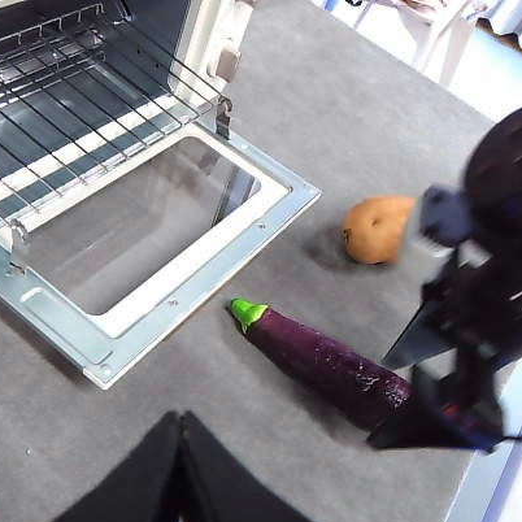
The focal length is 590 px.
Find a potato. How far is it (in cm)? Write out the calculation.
Pixel: (374, 221)
Opposite edges: (362, 261), (385, 195)
Size in the image = √((385 - 362)² + (261 - 195)²) = 70 px
Physical size ≈ 6.4 cm
Distance from the camera = focal length · physical size / size in the image = 590 · 6.4 / 70 = 53.9 cm
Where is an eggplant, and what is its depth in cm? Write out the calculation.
Pixel: (355, 383)
Opposite edges: (299, 381), (328, 336)
Size in the image = √((328 - 299)² + (381 - 336)²) = 54 px
Physical size ≈ 4.1 cm
Distance from the camera = focal length · physical size / size in the image = 590 · 4.1 / 54 = 44.8 cm
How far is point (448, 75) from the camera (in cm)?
204.0
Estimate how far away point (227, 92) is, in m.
0.67
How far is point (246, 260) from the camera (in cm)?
45.9
